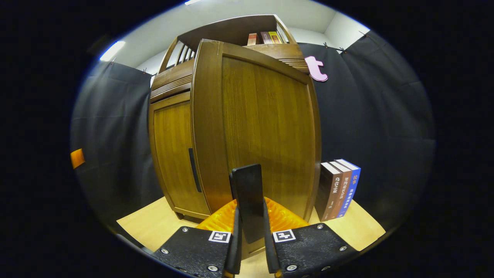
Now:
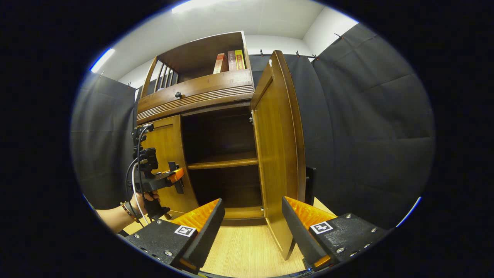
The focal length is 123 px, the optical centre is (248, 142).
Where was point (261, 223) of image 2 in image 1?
hidden
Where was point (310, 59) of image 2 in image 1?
[338, 52]
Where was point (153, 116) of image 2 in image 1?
[173, 91]
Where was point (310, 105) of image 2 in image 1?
[344, 97]
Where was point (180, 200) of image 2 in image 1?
[201, 199]
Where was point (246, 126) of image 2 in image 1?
hidden
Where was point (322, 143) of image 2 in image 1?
[355, 139]
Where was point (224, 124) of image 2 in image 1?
hidden
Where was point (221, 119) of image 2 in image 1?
hidden
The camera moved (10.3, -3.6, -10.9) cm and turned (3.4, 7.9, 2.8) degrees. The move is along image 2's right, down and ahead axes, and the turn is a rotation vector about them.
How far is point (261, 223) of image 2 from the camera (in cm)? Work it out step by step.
Match in image 1: hidden, so can't triangulate
Estimated depth ≈ 48.6 cm
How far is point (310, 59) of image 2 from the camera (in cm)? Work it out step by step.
Match in image 1: (338, 52)
Lens distortion: too large to triangulate
Estimated depth ≈ 91.3 cm
